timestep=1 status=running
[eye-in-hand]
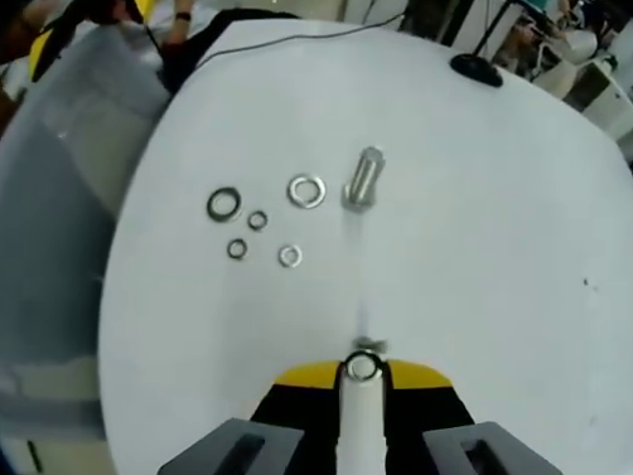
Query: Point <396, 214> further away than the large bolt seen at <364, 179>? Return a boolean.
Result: true
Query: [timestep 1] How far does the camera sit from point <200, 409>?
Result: 17.3 centimetres
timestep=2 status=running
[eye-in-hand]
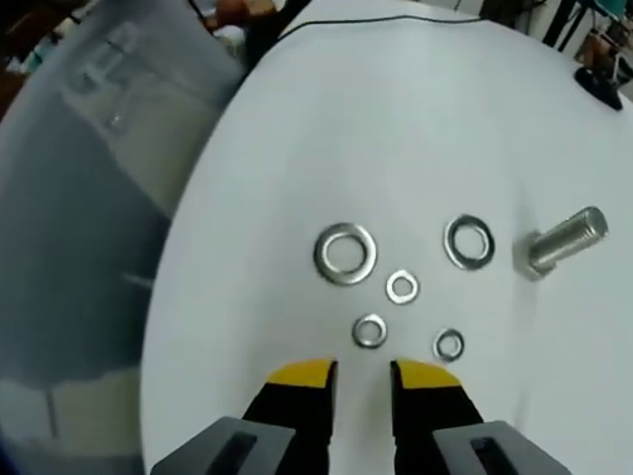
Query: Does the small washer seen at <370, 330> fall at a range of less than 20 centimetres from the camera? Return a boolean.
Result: true
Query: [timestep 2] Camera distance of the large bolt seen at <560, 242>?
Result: 9.5 centimetres
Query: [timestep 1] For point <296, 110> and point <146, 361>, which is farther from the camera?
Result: point <296, 110>
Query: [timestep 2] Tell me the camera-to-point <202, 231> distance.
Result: 17.0 centimetres
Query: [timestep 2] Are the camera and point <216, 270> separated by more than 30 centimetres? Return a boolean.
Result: false
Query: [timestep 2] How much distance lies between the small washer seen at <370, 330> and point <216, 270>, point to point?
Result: 10.0 centimetres
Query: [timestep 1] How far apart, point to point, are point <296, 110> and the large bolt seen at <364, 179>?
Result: 14.7 centimetres
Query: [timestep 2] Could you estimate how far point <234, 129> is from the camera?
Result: 19.8 centimetres
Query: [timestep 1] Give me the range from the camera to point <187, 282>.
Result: 21.1 centimetres
